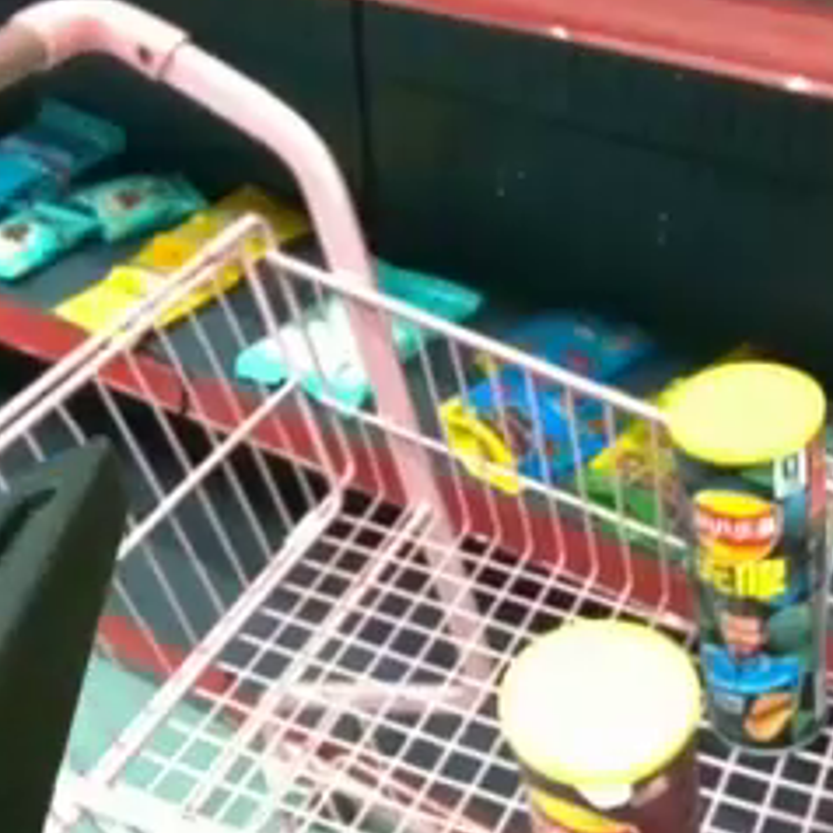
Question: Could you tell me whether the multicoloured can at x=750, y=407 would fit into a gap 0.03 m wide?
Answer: no

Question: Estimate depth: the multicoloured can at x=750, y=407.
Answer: 514 mm

